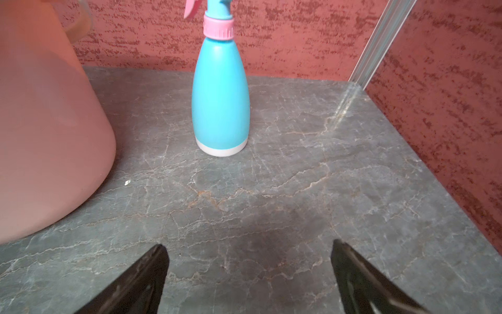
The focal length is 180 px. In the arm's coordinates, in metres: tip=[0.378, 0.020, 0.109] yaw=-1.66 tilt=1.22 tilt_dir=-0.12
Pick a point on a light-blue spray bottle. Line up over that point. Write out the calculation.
Light-blue spray bottle: at (220, 92)
Where the gripper would land: (241, 287)
Gap right in the image ≈ -0.032 m
Gap up in the image ≈ 0.154 m
Image right, in the arm's axes = (cos(yaw), sin(yaw)) = (cos(-1.66), sin(-1.66)) = (-0.089, -0.996)
Image up, in the arm's axes = (-sin(yaw), cos(yaw)) = (0.996, -0.089)
Move = gap right * image right + gap up * image up = -0.032 * (-0.089, -0.996) + 0.154 * (0.996, -0.089) = (0.156, 0.018) m
New position = tip + move = (0.378, 0.020) + (0.156, 0.018) = (0.534, 0.038) m
Distance to move = sqrt(0.156^2 + 0.018^2) = 0.157 m
Lined up before the move (within 0.02 m)? 0.157 >= 0.02, so no
